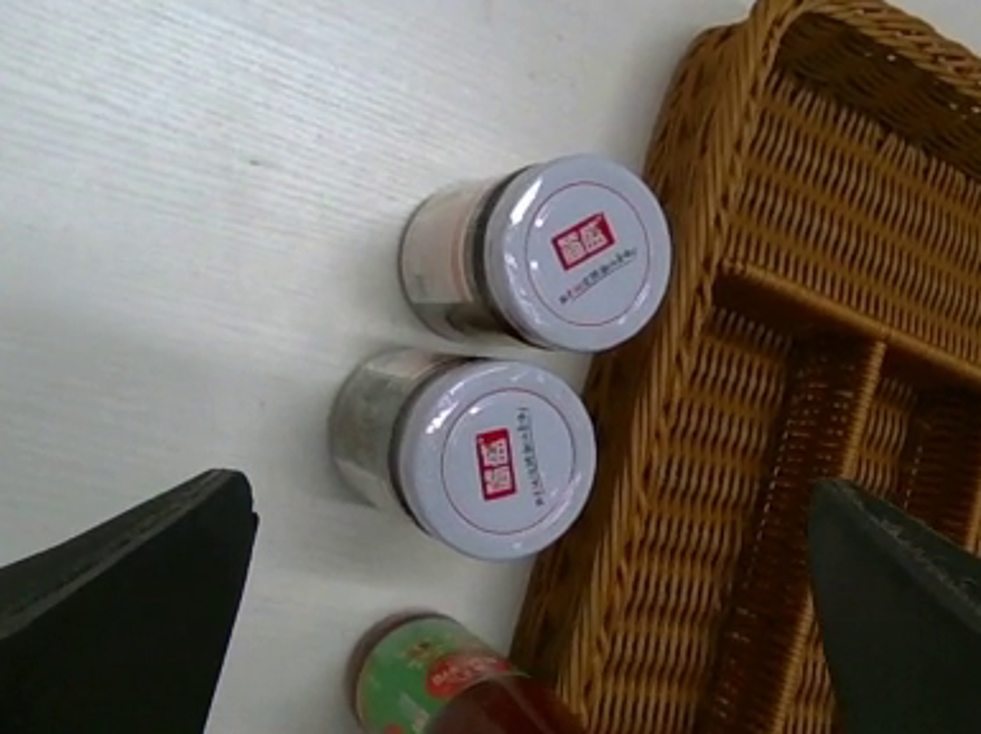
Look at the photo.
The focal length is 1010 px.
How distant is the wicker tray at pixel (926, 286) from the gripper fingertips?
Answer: Measured from the fingertips, the wicker tray at pixel (926, 286) is 40.5 cm away.
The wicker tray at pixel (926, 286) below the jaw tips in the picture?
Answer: No.
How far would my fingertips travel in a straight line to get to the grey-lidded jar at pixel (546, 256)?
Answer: The separation between the fingertips and the grey-lidded jar at pixel (546, 256) measures 16.4 cm.
